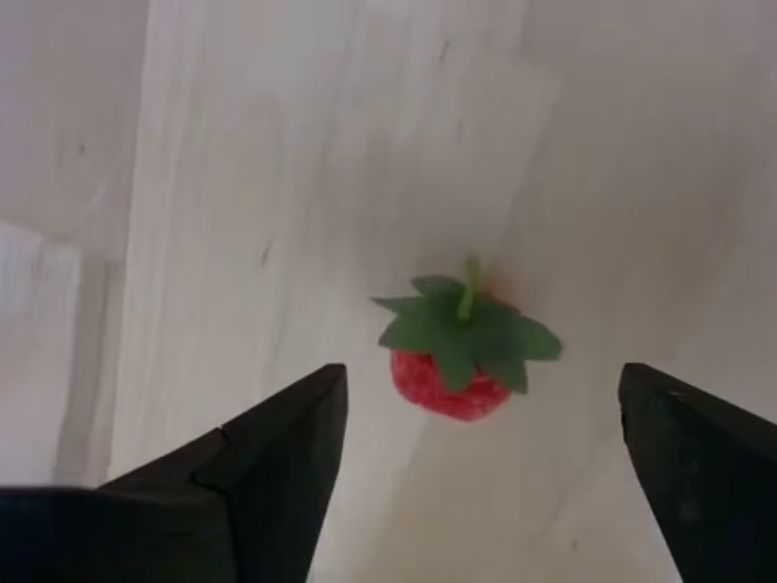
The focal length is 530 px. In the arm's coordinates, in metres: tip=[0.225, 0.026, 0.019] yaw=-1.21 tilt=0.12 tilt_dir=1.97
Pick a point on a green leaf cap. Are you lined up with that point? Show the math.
Green leaf cap: at (455, 376)
Spot straight below the gripper: (472, 362)
Error right in the image ≈ -0.003 m
Error up in the image ≈ -0.003 m
Image right, in the arm's axes = (cos(yaw), sin(yaw)) = (cos(-1.21), sin(-1.21)) = (0.353, -0.936)
Image up, in the arm's axes = (-sin(yaw), cos(yaw)) = (0.936, 0.353)
Move = error right × image right + error up × image up = -0.003 × (0.353, -0.936) + (-0.003) × (0.936, 0.353) = (-0.004, 0.002) m
Goal = tip + move = (0.225, 0.026) + (-0.004, 0.002) = (0.221, 0.028) m
Length of the move = √((-0.004)² + 0.002²) = 0.004 m
Lined up (within 0.02 m)? 0.004 < 0.02, so yes
